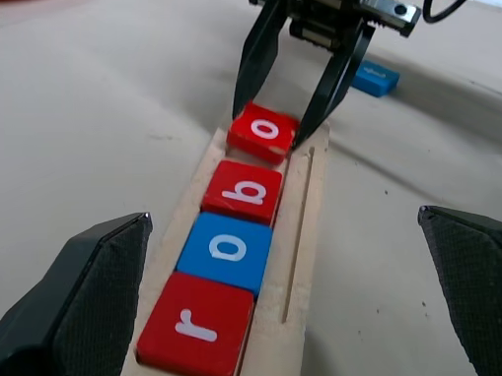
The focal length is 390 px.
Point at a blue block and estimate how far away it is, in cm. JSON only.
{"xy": [227, 250], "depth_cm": 14.9}
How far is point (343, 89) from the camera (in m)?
0.204
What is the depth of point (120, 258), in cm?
8.1
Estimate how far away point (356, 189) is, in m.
0.200
